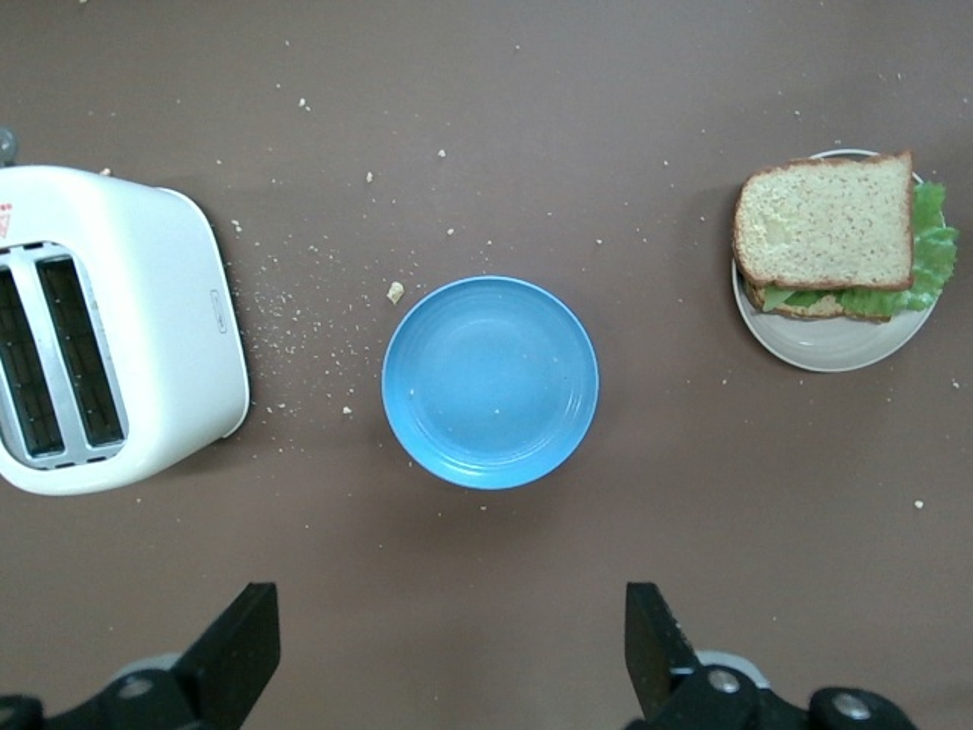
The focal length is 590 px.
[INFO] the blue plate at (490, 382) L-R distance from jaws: 0.3 in right.
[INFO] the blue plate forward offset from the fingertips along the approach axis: 15.6 in.
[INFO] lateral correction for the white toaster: Left.
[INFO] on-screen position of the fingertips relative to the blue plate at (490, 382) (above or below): Below.
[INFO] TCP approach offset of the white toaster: 8.9 in.
